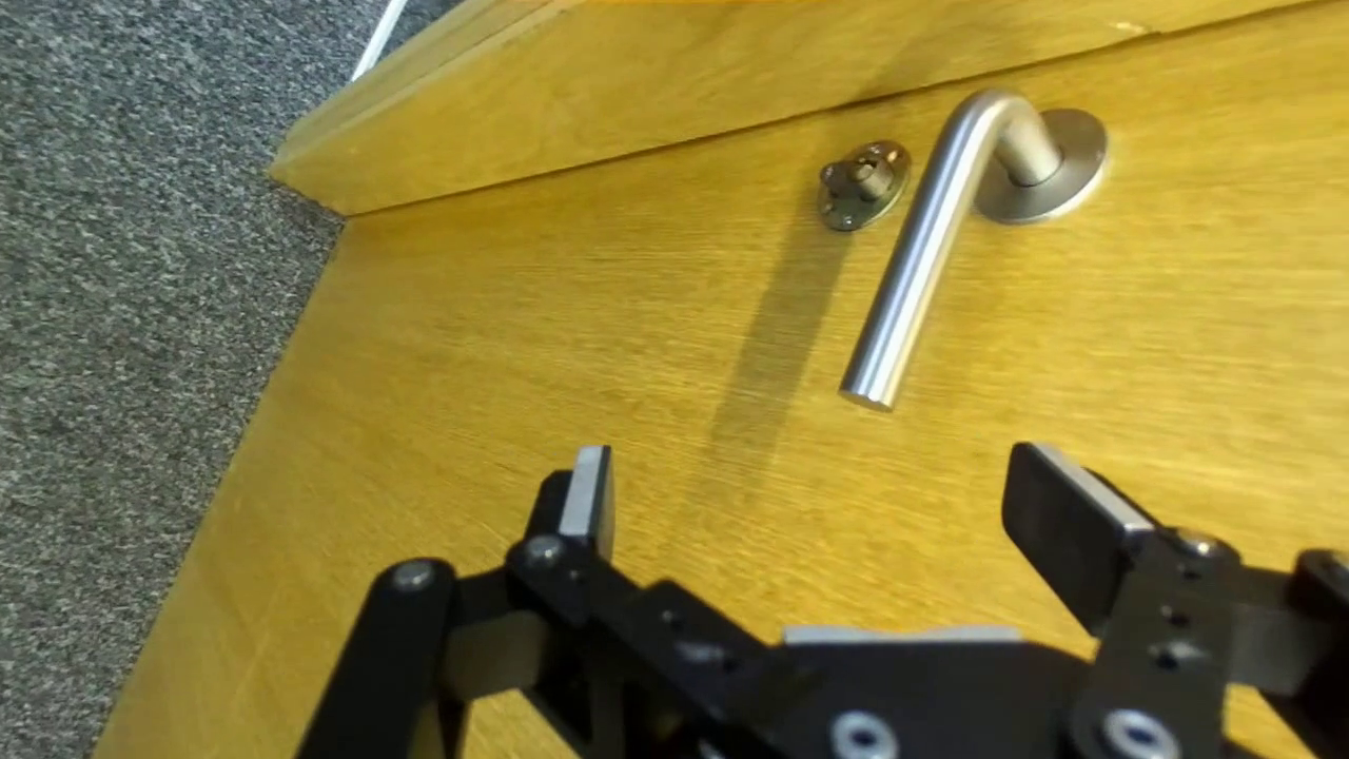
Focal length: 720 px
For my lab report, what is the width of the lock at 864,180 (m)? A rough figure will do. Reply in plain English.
The estimated width of the lock at 864,180 is 0.03 m.
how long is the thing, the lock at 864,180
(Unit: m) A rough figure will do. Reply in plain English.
At its longest, the lock at 864,180 measures roughly 0.05 m.
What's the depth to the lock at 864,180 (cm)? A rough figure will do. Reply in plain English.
The range from the camera to the lock at 864,180 is 33 cm.
